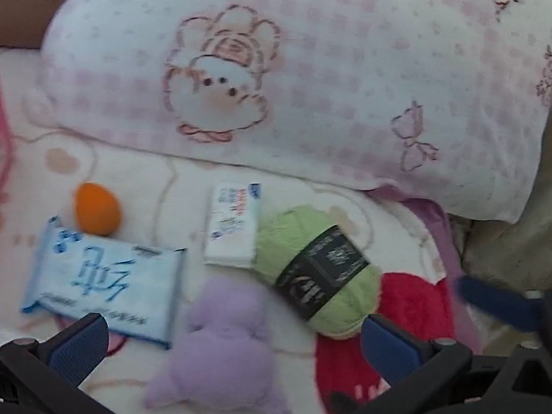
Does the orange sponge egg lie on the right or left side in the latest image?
Left

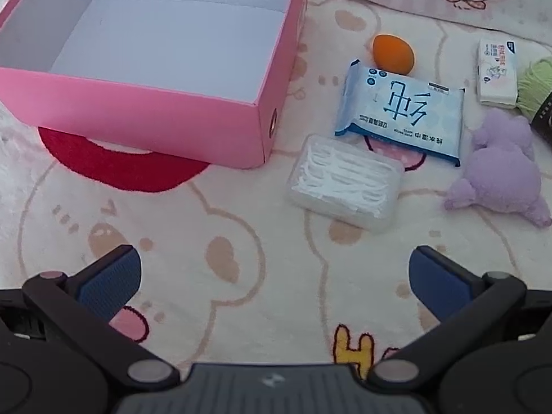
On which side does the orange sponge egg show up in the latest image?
Right

